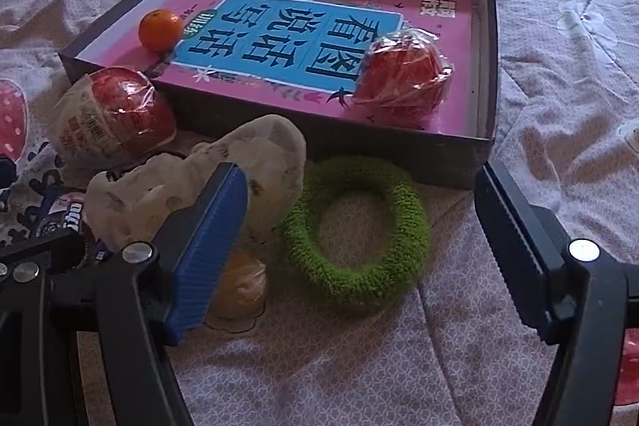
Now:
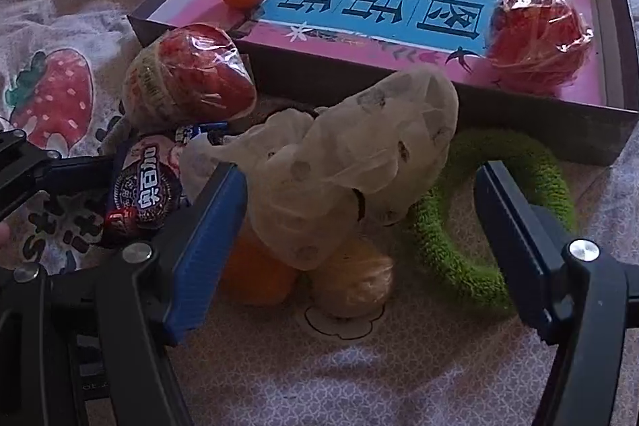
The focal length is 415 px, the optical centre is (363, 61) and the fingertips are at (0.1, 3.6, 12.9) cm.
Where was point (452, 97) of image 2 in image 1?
[300, 141]
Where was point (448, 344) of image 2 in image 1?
[319, 338]
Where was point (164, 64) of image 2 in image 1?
[105, 107]
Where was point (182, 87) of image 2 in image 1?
[124, 127]
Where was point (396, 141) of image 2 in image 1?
[249, 179]
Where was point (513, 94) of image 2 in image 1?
[380, 127]
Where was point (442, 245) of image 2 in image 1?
[307, 249]
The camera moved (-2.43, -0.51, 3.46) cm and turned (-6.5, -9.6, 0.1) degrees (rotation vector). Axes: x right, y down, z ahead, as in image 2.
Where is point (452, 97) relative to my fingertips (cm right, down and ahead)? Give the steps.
Same point in image 1: (300, 141)
Lens distortion: small
Without the rotation = (300, 141) rotated by (6.5, 9.6, -0.1) degrees = (371, 92)
Shift in x = 371 - 452 = -81 px
Pixels from centre = 371 - 363 = 8 px
Depth = (focal length · move right - pixels from centre · move ahead) / shift = (415 · (-2.43) - 8 · 3.46) / (-81) = (-1008.45 - 27.68) / (-81) = -1036.13 / (-81) = 12.8 cm
Right of the camera = (x - centre x) · depth / focal length = (452 - 363) · 12.8 / 415 = 2.7 cm
Down from the camera = (y - centre y) · depth / focal length = (97 - 61) · 12.8 / 415 = 1.1 cm
Offset = (right, down, depth) - fingertips = (2.7, 1.1, 12.8) - (0.1, 3.6, 12.9) = (2.6, -2.5, -0.1) cm
Would closing now pinch that exact spot? no
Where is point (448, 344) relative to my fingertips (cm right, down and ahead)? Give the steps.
Same point in image 1: (319, 338)
Lens distortion: too large to triangulate
Depth by eye ≈ 12.5 cm
Right of the camera ≈ 3.1 cm
Down from the camera ≈ 10.4 cm
Offset = (right, down, depth) - fingertips = (3.1, 10.4, 12.5) - (0.1, 3.6, 12.9) = (3.0, 6.8, -0.4) cm
Would closing now pinch that exact spot? no
